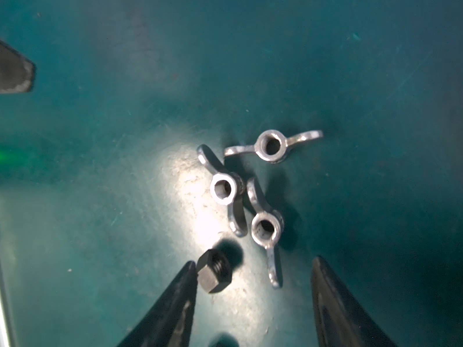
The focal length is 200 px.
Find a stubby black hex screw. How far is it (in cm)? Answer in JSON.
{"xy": [215, 275], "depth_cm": 11.2}
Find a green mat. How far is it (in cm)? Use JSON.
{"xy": [88, 209], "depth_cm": 16.7}
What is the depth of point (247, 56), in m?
0.13
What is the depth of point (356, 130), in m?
0.11
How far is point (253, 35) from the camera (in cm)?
13.3
